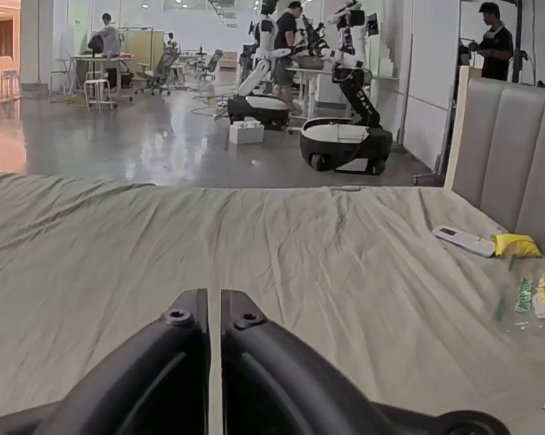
Please identify which of pixel (140, 0) and pixel (5, 388) is nearest the camera.

pixel (5, 388)

Next, the distance between pixel (143, 6) and pixel (288, 170). (in meters)

5.60 m

which one closer to camera, pixel (481, 231) or pixel (143, 6)?

pixel (481, 231)

How far is pixel (4, 93) from where the picture was taken in meters?

5.05 m

What's the range from the camera to pixel (288, 170) in meters?

2.76 m

Work out how far pixel (477, 83) is from the camera's viewpoint. (in meters)

0.89 m

